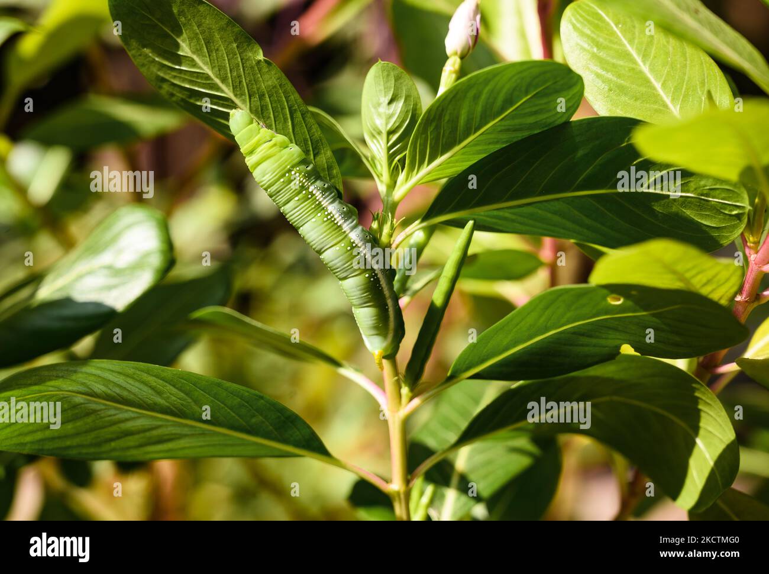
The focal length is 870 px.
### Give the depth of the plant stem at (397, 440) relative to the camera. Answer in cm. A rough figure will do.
19

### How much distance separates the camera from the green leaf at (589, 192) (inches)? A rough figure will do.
7

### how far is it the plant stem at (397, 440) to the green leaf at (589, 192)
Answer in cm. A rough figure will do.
7

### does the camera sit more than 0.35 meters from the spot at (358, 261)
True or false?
False.

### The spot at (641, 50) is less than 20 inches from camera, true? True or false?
True.

